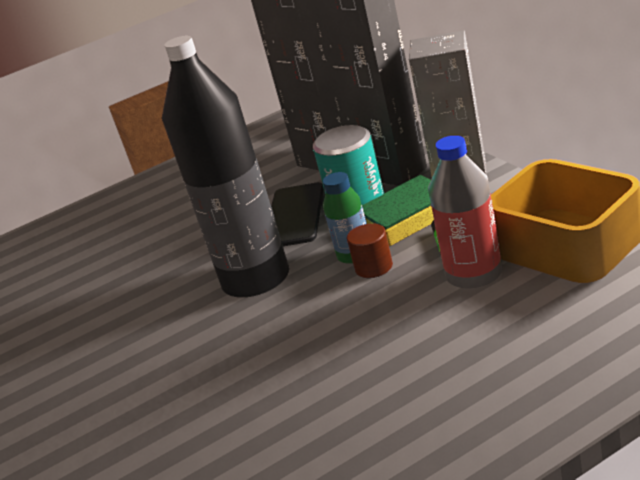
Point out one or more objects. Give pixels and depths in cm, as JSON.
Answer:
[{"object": "cylinder", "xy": [369, 250], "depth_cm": 107.6}, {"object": "sponge", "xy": [401, 209], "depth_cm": 115.4}]

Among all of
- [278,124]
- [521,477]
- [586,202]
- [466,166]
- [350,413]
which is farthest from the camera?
[278,124]

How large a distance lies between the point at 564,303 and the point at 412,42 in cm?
40.1

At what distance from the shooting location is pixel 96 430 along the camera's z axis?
0.980 meters

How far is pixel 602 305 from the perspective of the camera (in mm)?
959

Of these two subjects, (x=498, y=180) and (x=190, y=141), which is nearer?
(x=190, y=141)

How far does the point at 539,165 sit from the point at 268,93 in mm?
3145

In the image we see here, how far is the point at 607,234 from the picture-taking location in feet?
3.212

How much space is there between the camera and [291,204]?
127.8cm

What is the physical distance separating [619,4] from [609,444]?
142.45 inches

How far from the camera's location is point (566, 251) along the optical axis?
3.234ft

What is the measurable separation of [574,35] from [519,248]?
3104 millimetres

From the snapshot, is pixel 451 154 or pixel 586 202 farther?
pixel 586 202

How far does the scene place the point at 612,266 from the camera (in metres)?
1.003

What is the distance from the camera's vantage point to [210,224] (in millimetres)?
1078

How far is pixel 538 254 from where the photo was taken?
3.343ft

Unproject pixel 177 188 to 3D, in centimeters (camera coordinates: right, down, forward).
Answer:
(-21.7, -7.8, 142.3)

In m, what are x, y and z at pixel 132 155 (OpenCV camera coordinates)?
(-0.665, -0.300, 3.321)
